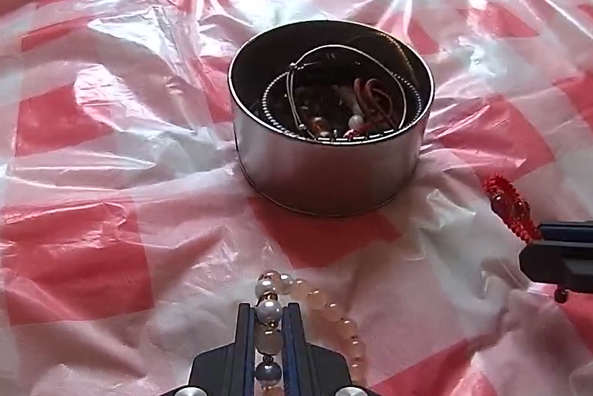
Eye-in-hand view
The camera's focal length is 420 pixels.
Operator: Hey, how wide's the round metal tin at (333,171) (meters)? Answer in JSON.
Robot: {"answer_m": 0.090}
